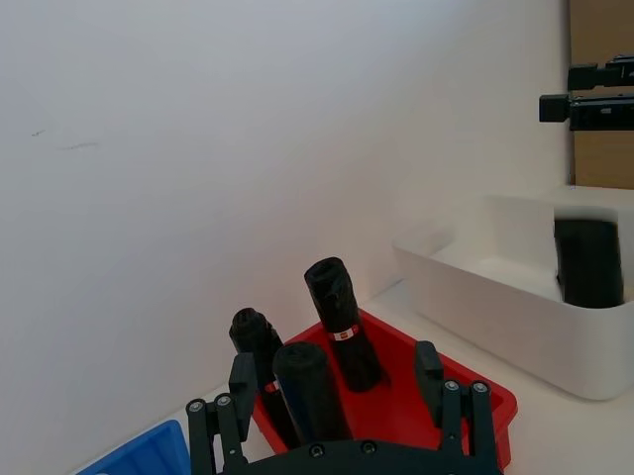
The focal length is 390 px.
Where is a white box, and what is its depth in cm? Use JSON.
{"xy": [516, 319], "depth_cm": 38.3}
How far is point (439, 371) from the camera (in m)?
0.16
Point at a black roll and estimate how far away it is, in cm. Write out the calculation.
Position in the image: (329, 282)
Endpoints: (327, 331), (360, 319)
Size in pixels = √((360 - 327)² + (331 - 319)²) = 35 px
Real size ≈ 3.7 cm
Distance from the camera = focal length × real size / size in pixels = 390 × 3.7 / 35 = 41.2 cm
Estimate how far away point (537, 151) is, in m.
0.78
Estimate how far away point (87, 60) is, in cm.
40.6
